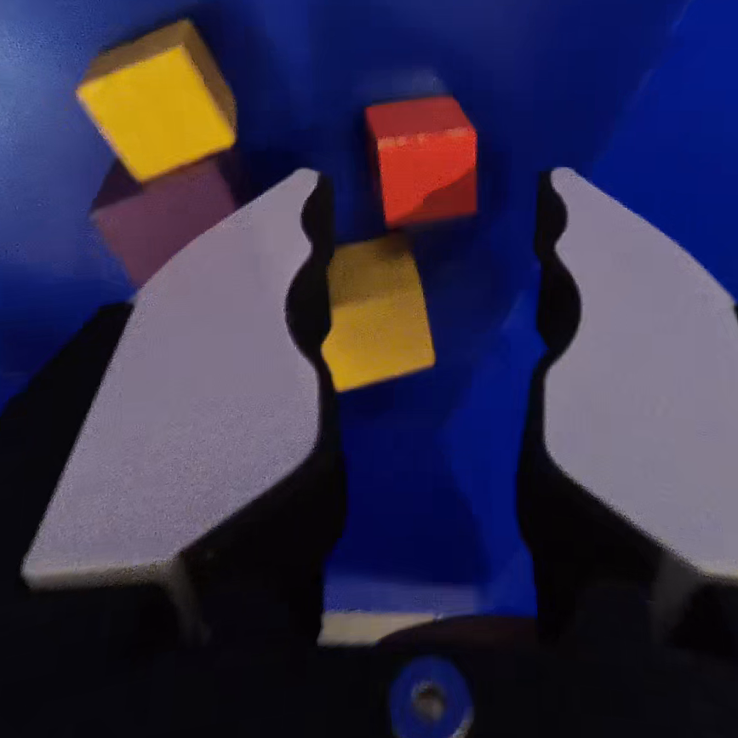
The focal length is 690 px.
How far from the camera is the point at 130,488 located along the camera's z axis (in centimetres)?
7.5

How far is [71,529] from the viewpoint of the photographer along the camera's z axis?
7.2cm

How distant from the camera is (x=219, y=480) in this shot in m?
0.075

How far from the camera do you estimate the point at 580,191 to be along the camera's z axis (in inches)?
4.33

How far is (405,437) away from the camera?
0.712 ft

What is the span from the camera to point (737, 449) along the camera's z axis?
7.2 cm

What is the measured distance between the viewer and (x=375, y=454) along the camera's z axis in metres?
0.209

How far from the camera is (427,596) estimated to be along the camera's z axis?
0.190m

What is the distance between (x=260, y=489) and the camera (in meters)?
0.073
